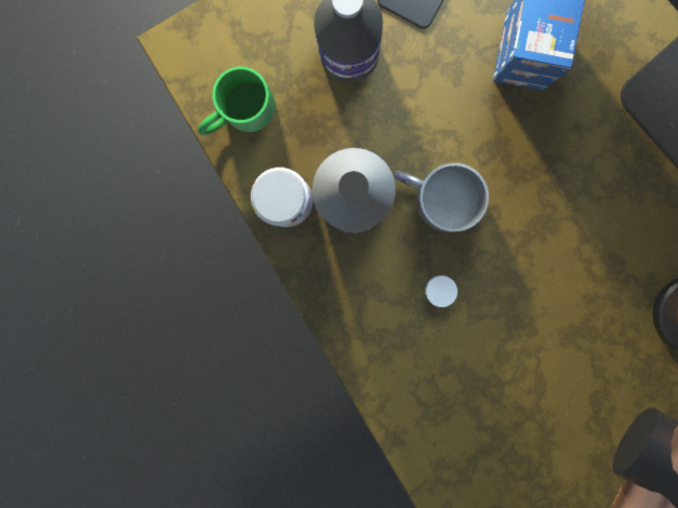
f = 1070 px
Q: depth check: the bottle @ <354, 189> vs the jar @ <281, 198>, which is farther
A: jar
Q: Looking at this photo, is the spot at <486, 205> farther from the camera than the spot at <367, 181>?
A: Yep.
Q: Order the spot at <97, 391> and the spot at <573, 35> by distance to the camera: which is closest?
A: spot at <573, 35>
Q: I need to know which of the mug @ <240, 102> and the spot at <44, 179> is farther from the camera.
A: spot at <44, 179>
